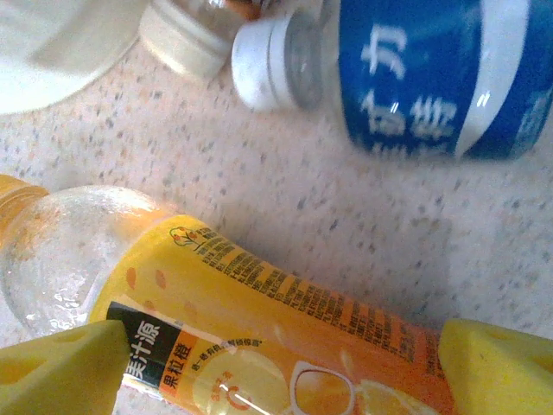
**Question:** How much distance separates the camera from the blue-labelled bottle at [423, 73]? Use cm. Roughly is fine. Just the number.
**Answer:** 8

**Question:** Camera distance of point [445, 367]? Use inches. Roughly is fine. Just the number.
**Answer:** 4

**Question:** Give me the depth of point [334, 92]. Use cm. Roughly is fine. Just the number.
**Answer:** 9

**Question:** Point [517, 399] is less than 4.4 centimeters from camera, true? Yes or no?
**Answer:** No

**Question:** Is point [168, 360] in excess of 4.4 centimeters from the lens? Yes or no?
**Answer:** Yes

